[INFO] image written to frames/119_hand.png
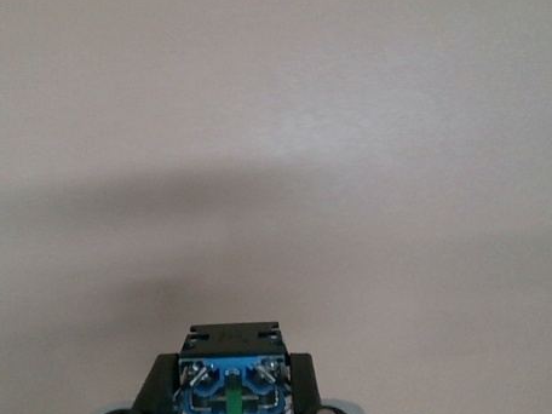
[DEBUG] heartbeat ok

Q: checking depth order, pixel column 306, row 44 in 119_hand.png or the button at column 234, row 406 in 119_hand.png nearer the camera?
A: the button at column 234, row 406 in 119_hand.png
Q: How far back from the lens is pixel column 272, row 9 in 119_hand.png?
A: 0.296 metres
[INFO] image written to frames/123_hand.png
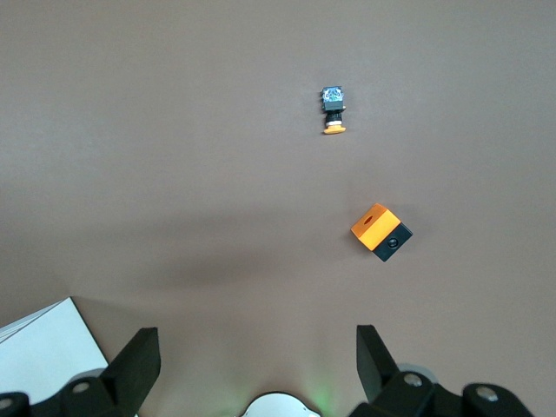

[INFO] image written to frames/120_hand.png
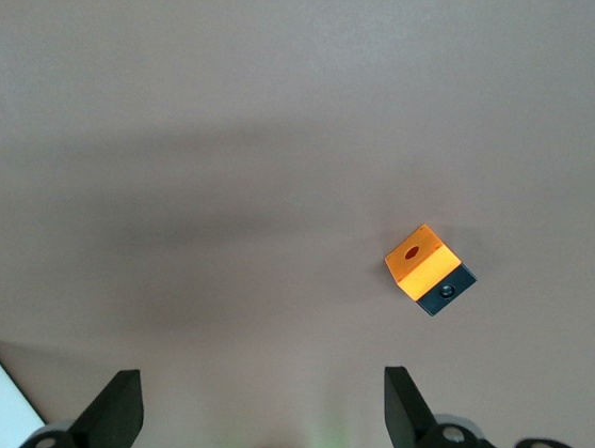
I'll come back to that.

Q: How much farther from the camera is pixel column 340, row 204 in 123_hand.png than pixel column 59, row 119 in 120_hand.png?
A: 0.154 metres
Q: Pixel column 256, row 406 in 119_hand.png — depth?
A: 0.143 metres
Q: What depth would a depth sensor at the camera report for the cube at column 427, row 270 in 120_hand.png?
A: 0.479 metres
